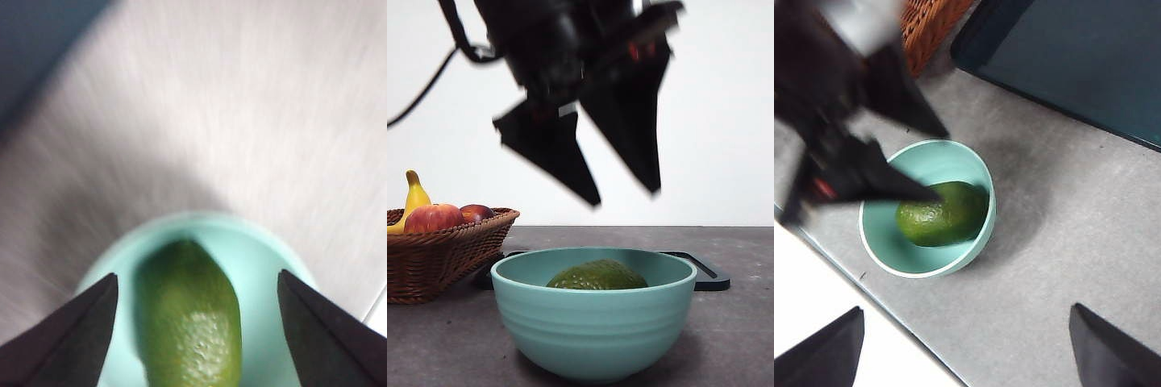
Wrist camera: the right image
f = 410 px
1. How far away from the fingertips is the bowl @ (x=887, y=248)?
The gap from the gripper tips to the bowl @ (x=887, y=248) is around 0.240 metres.
